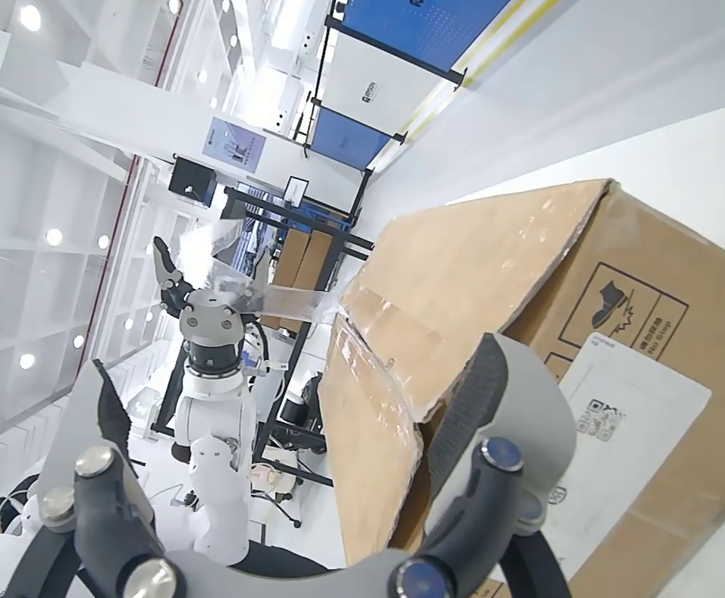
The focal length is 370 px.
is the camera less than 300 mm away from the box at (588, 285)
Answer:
yes
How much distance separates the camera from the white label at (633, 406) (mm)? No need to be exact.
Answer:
169
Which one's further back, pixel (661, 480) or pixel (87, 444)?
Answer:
pixel (661, 480)
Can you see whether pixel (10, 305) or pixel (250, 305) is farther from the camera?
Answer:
pixel (10, 305)
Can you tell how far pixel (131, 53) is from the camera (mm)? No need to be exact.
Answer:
4038
